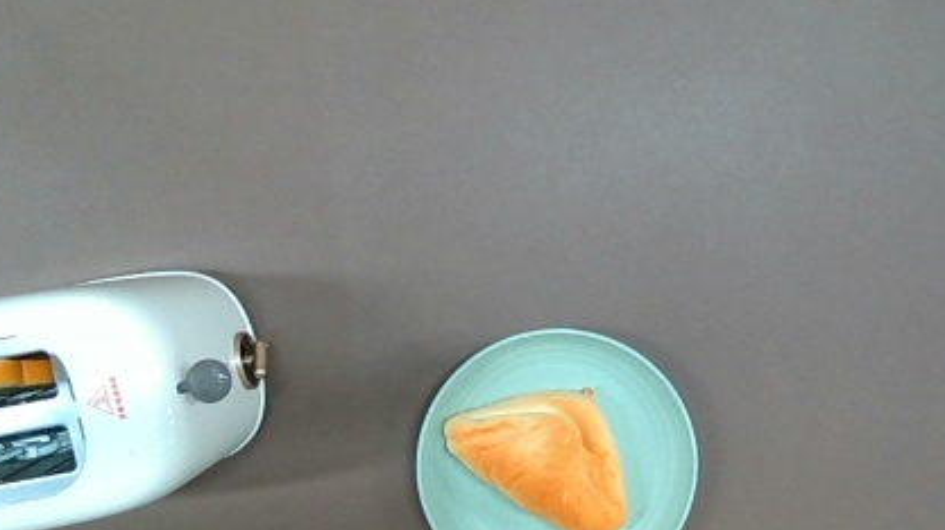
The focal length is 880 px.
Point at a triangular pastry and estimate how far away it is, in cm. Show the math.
Pixel: (542, 465)
Opposite edges: (520, 397), (553, 527)
Apparent size = sqrt((553 - 520)**2 + (527 - 397)**2) = 134 px
Physical size ~ 9.5 cm
Depth = focal length * physical size / apparent size = 880 * 9.5 / 134 = 62.4 cm
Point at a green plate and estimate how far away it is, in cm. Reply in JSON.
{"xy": [667, 488], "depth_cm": 63.6}
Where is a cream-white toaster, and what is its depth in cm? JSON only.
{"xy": [35, 413], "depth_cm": 47.2}
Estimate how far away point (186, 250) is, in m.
0.62
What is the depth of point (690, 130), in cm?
61.4
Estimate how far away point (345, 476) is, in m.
0.64
